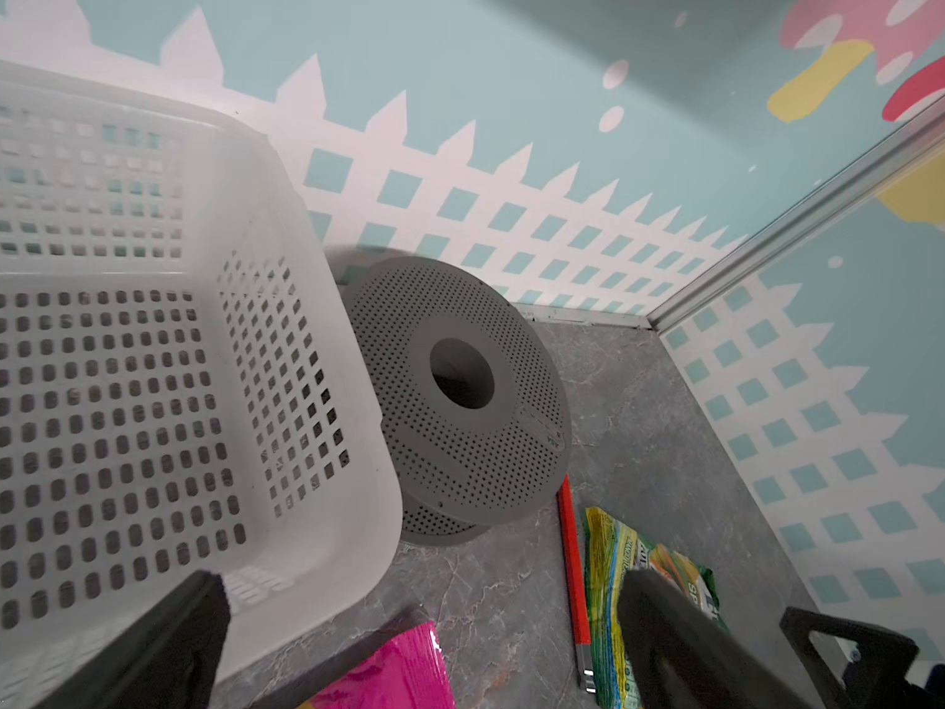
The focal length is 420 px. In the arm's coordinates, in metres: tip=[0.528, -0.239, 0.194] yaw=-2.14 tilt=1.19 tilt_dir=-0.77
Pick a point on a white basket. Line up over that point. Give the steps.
White basket: at (97, 415)
Where the gripper would land: (265, 664)
Gap right in the image ≈ -0.119 m
Gap up in the image ≈ 0.108 m
Image right, in the arm's axes = (cos(yaw), sin(yaw)) = (cos(-2.14), sin(-2.14)) = (-0.539, -0.842)
Image up, in the arm's axes = (-sin(yaw), cos(yaw)) = (0.842, -0.539)
Move = gap right × image right + gap up × image up = -0.119 × (-0.539, -0.842) + 0.108 × (0.842, -0.539) = (0.155, 0.042) m
Target = tip + move = (0.528, -0.239) + (0.155, 0.042) = (0.683, -0.197) m
Length of the move = √(0.155² + 0.042²) = 0.161 m
Lined up before the move (within 0.02 m)? 0.161 ≥ 0.02, so no
